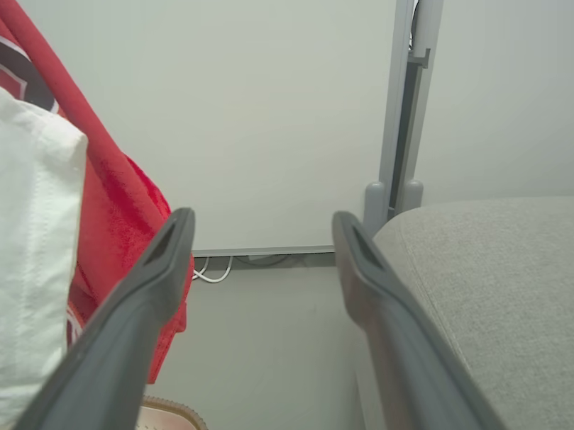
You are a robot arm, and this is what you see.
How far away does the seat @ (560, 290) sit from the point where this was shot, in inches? Around 11.5 in
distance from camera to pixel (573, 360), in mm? Around 240 mm
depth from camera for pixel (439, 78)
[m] Around 0.639 m
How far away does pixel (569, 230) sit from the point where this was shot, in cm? Around 36.3 cm
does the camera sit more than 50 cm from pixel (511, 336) Nope
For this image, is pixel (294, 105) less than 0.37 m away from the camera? Nope
